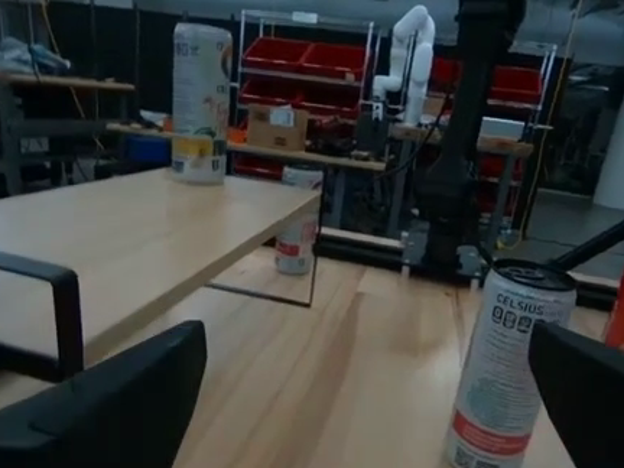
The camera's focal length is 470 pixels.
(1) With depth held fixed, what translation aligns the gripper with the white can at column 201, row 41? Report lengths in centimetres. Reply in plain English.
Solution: The move is 13.6 cm left and 10.4 cm up.
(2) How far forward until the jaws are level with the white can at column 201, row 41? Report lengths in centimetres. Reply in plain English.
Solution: Still 39.5 cm.
